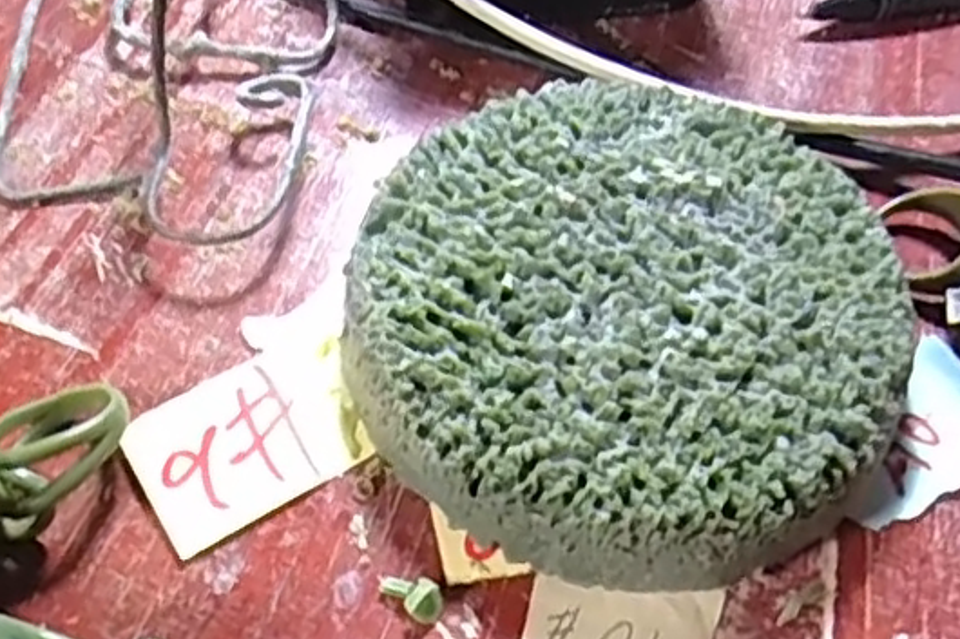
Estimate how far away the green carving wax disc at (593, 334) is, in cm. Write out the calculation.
Opposite edges: (341, 334), (917, 334)
True span ≈ 11.0 cm
Span in pixels = 917 - 341 = 576 px
Focal length ≈ 1040 px
Depth = focal length * true span / span in pixels = 1040 * 11.0 / 576 = 19.9 cm
